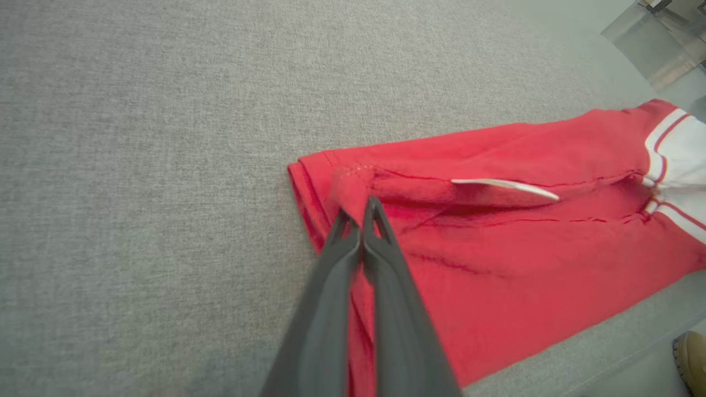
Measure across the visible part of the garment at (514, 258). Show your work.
Actual span: about 14.5 cm
Opposite edges: (494, 127), (529, 355)
Span in pixels = sqrt((529 - 494)^2 + (355 - 127)^2) = 231 px
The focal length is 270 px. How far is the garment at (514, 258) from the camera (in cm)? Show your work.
Distance from the camera = focal length * actual span / span in pixels = 270 * 14.5 / 231 = 16.9 cm
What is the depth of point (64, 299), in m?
0.094
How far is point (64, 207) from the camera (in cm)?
10.3
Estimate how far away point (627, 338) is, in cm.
18.9
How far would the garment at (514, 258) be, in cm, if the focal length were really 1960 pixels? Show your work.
Distance from the camera = focal length * actual span / span in pixels = 1960 * 14.5 / 231 = 123.0 cm
